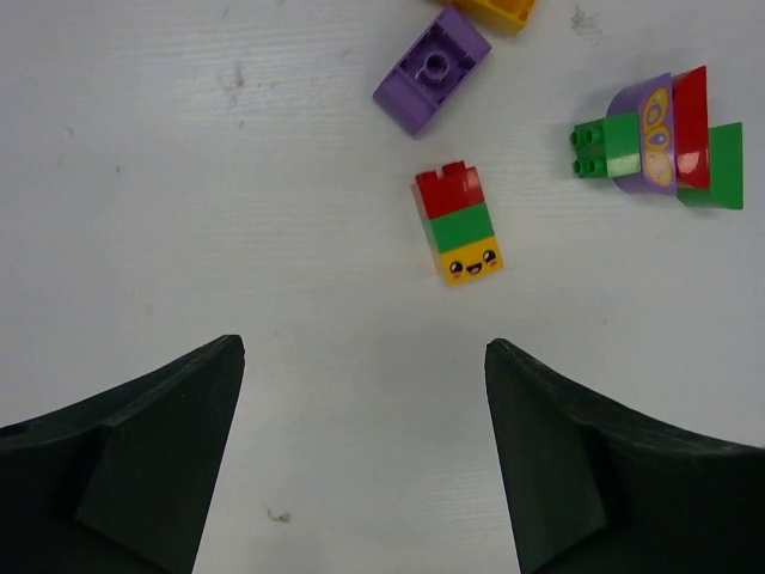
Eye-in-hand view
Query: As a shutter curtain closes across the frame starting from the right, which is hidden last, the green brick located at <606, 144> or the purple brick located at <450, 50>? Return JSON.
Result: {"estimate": "the purple brick"}
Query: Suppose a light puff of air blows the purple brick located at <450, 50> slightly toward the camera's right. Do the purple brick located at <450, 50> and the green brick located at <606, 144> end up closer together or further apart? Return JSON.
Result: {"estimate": "closer together"}
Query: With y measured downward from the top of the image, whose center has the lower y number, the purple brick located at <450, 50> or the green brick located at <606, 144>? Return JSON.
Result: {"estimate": "the purple brick"}
